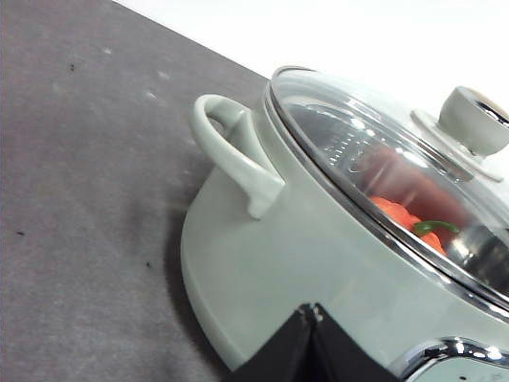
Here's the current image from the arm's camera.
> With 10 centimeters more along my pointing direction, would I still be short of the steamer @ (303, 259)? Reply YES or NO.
NO
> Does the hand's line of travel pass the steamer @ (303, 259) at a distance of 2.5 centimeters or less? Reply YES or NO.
YES
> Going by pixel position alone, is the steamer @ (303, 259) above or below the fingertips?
above
